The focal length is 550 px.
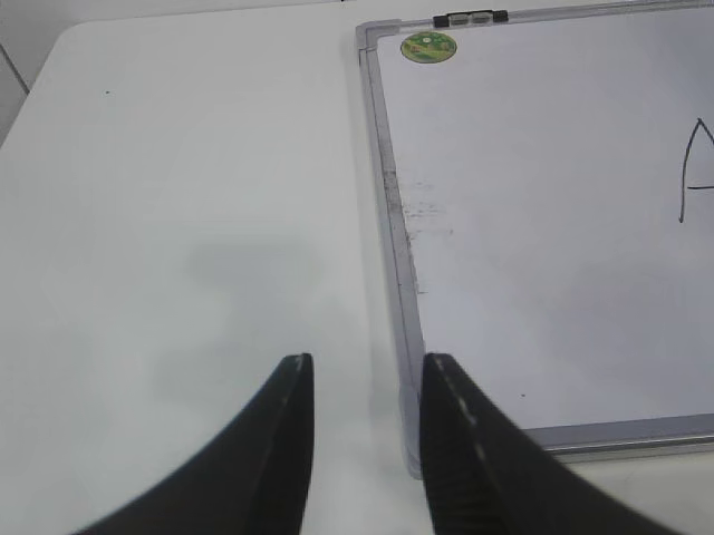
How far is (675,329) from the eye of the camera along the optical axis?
0.344 metres

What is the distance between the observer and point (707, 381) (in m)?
0.321

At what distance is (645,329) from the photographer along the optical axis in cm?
34.5

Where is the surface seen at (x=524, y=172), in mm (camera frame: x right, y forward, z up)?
(134, 439, 61)

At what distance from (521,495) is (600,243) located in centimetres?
35.7

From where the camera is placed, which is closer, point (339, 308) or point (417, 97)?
point (339, 308)

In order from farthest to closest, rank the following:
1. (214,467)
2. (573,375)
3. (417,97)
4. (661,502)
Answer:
(417,97), (573,375), (661,502), (214,467)

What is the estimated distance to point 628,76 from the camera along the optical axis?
19.92 inches

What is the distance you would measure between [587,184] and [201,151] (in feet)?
1.050

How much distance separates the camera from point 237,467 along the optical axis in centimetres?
7.5

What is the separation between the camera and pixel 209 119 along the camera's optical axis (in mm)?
509

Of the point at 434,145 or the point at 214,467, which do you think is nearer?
the point at 214,467

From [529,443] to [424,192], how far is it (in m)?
0.356

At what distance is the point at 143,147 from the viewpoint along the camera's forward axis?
486mm

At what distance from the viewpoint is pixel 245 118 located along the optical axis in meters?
0.508

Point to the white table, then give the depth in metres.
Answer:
(167, 223), 0.425 metres

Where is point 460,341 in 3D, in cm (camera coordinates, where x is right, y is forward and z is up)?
(6.5, 34.4, -5.8)

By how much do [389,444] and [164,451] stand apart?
12.6 cm
